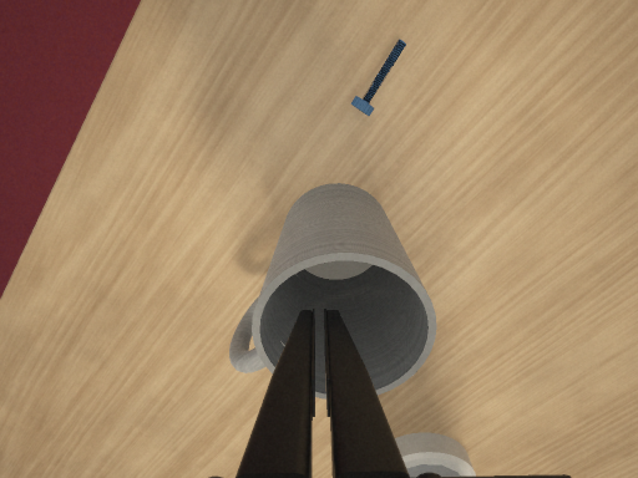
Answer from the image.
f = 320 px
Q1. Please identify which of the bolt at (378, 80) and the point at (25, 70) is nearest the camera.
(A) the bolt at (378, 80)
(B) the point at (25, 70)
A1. A

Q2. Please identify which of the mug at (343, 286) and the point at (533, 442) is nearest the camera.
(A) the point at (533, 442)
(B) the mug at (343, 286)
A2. B

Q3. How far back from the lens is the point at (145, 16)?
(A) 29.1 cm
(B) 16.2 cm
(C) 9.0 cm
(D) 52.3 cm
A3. B

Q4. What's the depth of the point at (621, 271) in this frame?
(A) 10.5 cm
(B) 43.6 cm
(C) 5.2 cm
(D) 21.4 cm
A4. D

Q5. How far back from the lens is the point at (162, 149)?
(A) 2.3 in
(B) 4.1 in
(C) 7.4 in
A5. C

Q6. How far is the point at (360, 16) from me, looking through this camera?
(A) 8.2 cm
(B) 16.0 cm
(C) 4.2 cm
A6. B

